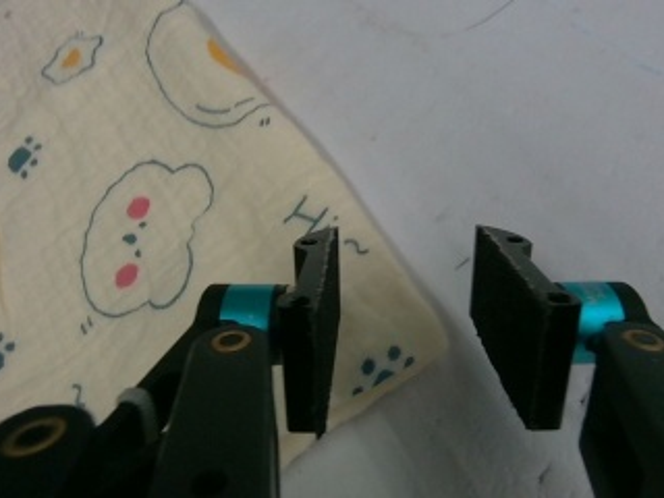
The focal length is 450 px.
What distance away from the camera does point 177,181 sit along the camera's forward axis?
0.158 metres

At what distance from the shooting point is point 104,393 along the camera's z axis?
0.448 feet

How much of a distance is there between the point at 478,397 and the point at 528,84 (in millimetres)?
90

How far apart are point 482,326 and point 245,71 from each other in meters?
0.126

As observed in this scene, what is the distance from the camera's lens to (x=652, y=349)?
0.061 m

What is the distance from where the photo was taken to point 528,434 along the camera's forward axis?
98 millimetres

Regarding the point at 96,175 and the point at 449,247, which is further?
the point at 96,175

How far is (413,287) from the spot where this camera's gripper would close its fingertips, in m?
0.010

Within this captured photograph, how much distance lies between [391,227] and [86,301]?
10.3 cm

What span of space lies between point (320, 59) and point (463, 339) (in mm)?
107

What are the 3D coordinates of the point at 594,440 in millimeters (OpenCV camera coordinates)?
(39, 29, 65)

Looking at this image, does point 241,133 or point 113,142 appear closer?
point 241,133

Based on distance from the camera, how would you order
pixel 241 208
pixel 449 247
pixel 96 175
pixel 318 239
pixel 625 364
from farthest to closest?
pixel 96 175
pixel 241 208
pixel 449 247
pixel 318 239
pixel 625 364

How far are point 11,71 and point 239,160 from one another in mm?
142

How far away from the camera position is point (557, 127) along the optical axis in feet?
0.399

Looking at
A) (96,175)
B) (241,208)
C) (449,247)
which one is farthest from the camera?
(96,175)

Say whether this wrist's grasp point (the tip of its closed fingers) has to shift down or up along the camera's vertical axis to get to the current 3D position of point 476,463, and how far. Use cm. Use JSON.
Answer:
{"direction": "down", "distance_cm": 4.2}

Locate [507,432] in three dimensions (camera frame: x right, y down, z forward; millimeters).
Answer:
(40, 42, 100)

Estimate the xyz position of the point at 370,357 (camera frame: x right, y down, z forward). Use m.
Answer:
(0.010, 0.028, 0.116)

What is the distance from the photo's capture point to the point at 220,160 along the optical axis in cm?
15.2

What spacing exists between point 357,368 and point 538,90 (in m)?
0.094

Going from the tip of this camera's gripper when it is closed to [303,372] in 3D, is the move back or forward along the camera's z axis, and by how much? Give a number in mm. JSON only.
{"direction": "back", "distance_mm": 40}

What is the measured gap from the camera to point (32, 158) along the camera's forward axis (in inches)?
7.35

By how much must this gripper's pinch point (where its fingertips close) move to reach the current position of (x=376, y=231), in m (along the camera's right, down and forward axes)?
(-0.003, -0.011, 0.016)

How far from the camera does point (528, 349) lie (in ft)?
0.233

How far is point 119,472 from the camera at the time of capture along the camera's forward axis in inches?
2.26

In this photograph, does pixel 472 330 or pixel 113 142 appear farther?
pixel 113 142
